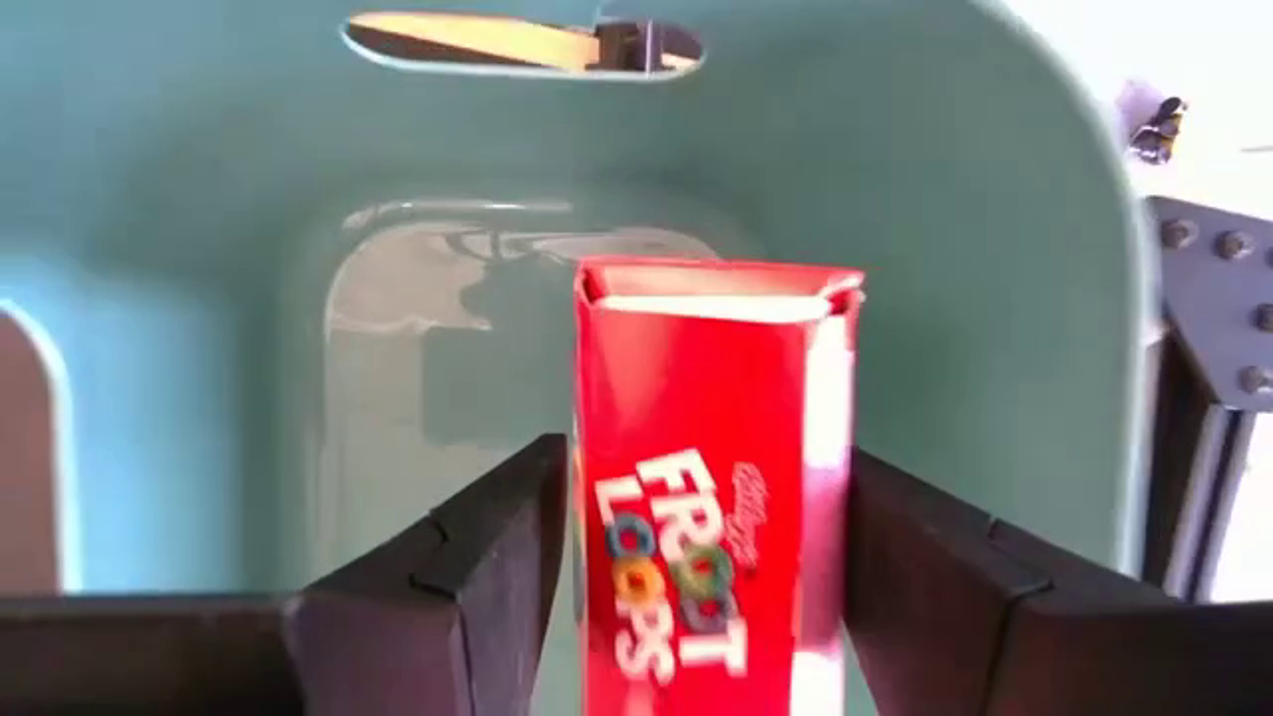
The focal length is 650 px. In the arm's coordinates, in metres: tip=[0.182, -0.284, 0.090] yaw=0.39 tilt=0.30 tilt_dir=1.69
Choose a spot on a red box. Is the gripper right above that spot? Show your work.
Red box: at (707, 478)
Where the gripper would land: (696, 463)
Offset right in the picture: about -0.004 m
Offset up in the picture: about 0.006 m (measured parallel to the ground, though from here the point appears below the landing spot)
Picture right, in the arm's axes = (cos(yaw), sin(yaw)) = (cos(0.39), sin(0.39)) = (0.925, 0.380)
Picture up, in the arm's axes = (-sin(yaw), cos(yaw)) = (-0.380, 0.925)
Move = offset right * picture right + offset up * picture up = -0.004 * (0.925, 0.380) + 0.006 * (-0.380, 0.925) = (-0.006, 0.004) m
Goal = tip + move = (0.182, -0.284) + (-0.006, 0.004) = (0.176, -0.280) m
Distance to move = sqrt((-0.006)^2 + 0.004^2) = 0.007 m
Lined up (within 0.02 m)? 0.007 < 0.02, so yes
